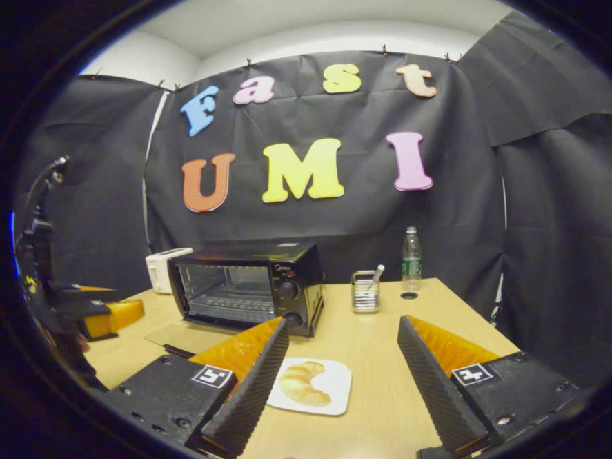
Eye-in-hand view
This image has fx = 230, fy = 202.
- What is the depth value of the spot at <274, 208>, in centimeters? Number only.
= 95
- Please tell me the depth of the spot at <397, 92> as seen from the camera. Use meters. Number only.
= 0.85
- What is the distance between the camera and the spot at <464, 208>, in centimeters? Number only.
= 76
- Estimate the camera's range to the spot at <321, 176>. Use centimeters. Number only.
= 93
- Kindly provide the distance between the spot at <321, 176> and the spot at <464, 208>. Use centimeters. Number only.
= 64
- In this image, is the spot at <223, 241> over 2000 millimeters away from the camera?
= No
